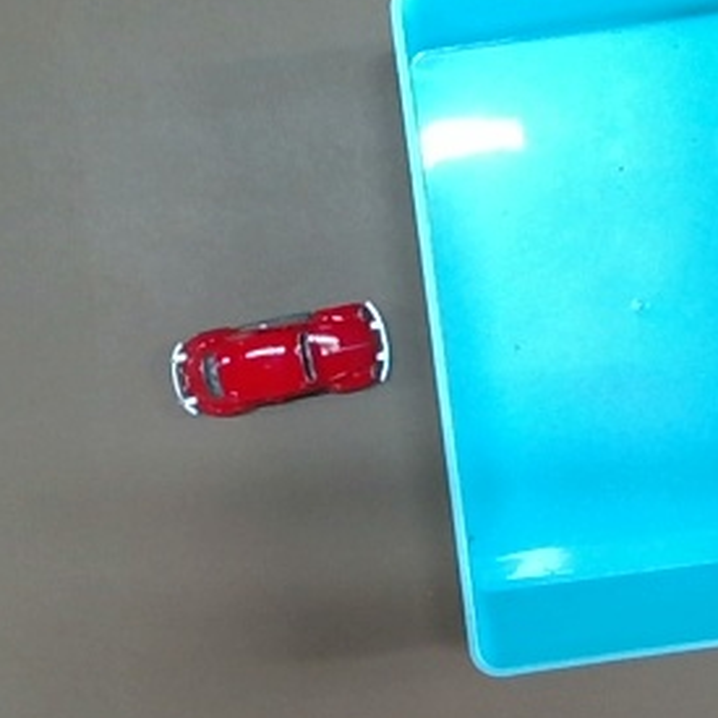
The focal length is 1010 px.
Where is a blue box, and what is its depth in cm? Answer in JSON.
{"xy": [682, 144], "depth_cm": 53.5}
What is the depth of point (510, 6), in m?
0.475
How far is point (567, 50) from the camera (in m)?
0.528
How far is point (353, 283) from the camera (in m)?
0.550
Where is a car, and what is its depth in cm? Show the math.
Pixel: (241, 369)
Edge pixels: (172, 382), (387, 339)
Size in pixels = √((387 − 172)² + (382 − 339)²) = 219 px
True size ≈ 11.8 cm
Distance from the camera = focal length × true size / size in pixels = 1010 × 11.8 / 219 = 54.4 cm
